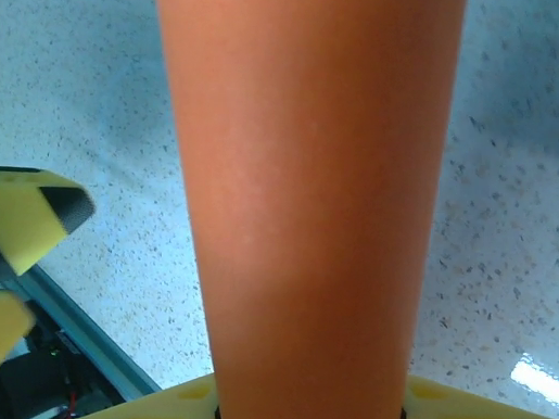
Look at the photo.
(1) At what distance from the camera does pixel (x=546, y=317) appear? [cm]
Solution: 14.5
(2) What's the camera depth reading for pixel (x=488, y=164)? [cm]
Solution: 15.1
(3) Find the depth of pixel (x=7, y=23). [cm]
Solution: 41.4
(4) Which is nearer to us in this shot, the paper at (x=312, y=186) or pixel (x=51, y=142)?
Solution: paper at (x=312, y=186)
(5) camera to pixel (x=199, y=326) distance pls
[cm]
Solution: 28.8
(6) Does the gap between the lens and pixel (x=446, y=360) exceed 13 centimeters?
Solution: Yep
(7) Depth of pixel (x=137, y=317) from the viewer? [cm]
Solution: 34.5
(8) In three-dimensional space, how far apart are pixel (x=137, y=317) and pixel (x=446, y=360)? [cm]
Solution: 25.4
